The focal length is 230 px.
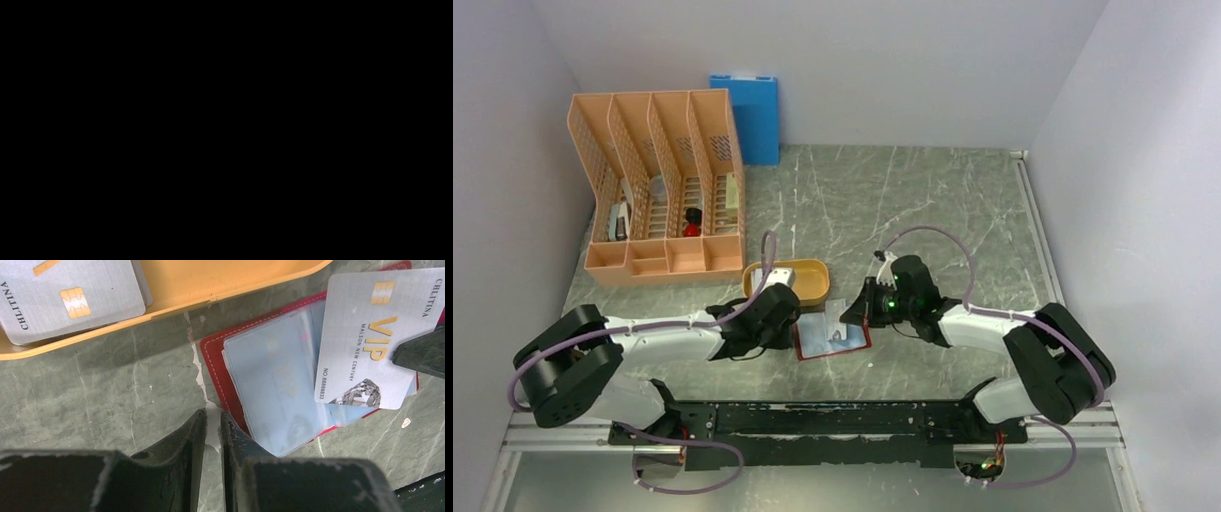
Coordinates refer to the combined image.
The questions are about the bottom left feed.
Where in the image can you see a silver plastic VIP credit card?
(367, 339)

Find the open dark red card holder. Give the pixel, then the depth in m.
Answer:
(273, 381), 0.149 m

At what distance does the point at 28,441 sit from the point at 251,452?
134 mm

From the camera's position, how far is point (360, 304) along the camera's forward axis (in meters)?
0.12

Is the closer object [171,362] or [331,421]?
[171,362]

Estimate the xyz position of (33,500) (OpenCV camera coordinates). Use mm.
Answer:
(-25, 15, 30)

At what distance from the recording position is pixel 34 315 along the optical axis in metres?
0.09

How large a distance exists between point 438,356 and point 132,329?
0.543ft

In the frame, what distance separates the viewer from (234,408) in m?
0.15

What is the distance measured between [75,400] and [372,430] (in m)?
0.23

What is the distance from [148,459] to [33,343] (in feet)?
0.24

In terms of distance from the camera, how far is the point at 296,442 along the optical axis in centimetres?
16.5

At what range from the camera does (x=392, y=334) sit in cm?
12.5

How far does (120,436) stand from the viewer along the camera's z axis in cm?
14.3

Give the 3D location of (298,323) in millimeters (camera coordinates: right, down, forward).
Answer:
(49, -41, 145)

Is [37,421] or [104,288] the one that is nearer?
[104,288]

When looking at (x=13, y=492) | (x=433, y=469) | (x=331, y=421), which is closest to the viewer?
(x=13, y=492)

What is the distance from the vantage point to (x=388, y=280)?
113mm

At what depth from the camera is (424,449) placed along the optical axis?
218 mm
